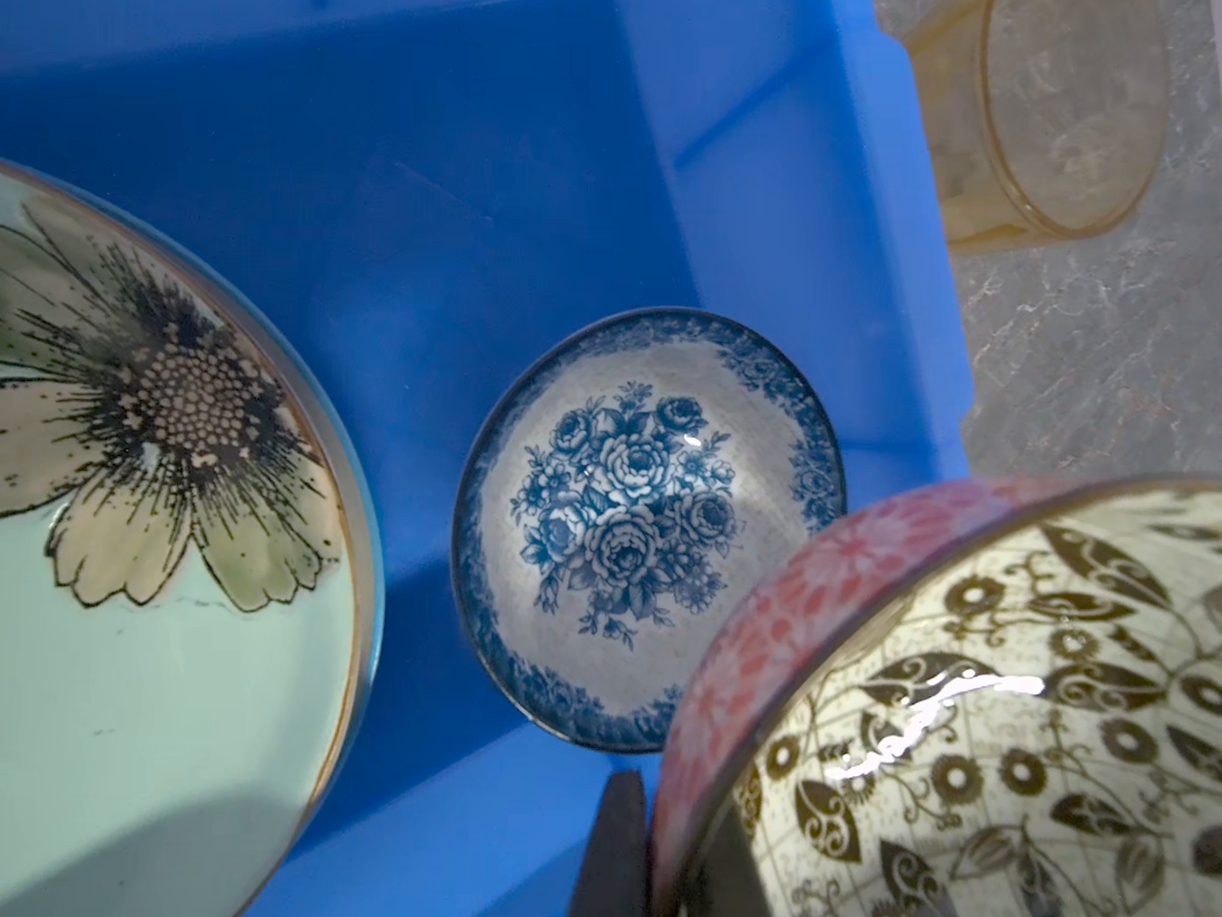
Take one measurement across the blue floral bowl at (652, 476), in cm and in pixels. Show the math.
Actual size ~ 11.2 cm
Edge pixels: (496, 682), (763, 339)
Apparent size = sqrt((763 - 496)**2 + (682 - 339)**2) = 435 px
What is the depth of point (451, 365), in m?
0.197
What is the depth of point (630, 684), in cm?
18.8
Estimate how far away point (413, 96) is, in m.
0.188
